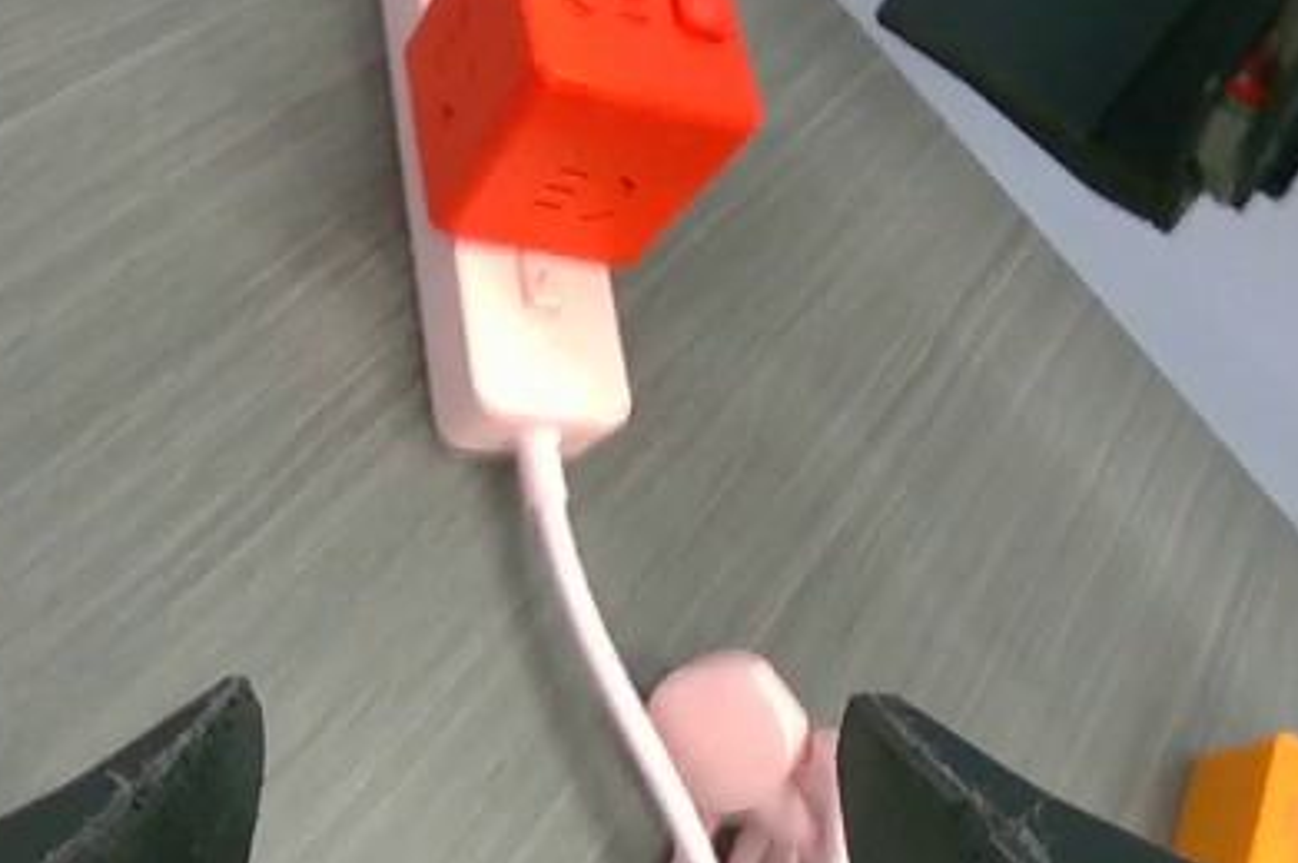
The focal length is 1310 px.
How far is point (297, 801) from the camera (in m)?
0.272
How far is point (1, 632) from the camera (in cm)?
25.5
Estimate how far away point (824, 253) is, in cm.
42.6
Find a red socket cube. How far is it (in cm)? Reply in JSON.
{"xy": [582, 84], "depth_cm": 27.0}
